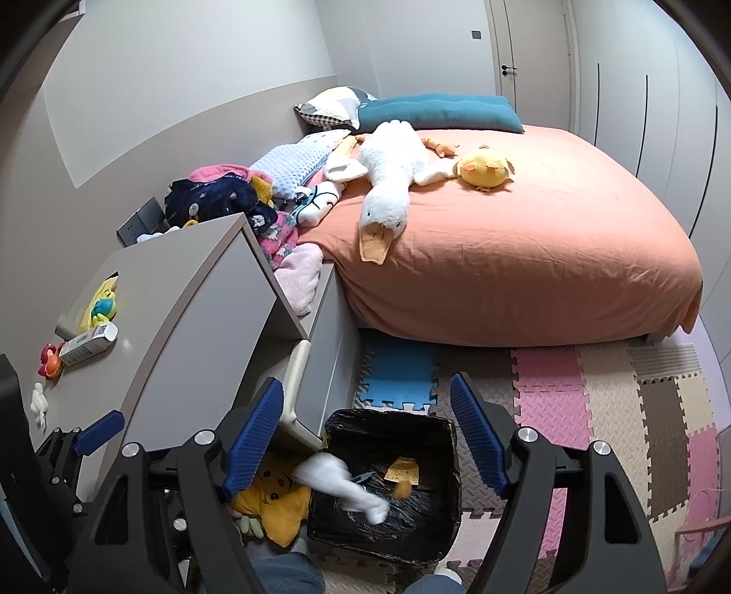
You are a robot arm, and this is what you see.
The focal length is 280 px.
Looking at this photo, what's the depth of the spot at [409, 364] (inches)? 39.7 inches.
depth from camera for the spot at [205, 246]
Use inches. 13.4 inches.
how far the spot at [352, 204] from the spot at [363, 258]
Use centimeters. 30.8 centimeters.
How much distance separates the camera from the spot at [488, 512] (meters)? 0.595 meters.
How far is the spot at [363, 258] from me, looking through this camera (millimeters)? 693 millimeters.
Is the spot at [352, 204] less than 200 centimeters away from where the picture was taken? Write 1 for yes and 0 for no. 1
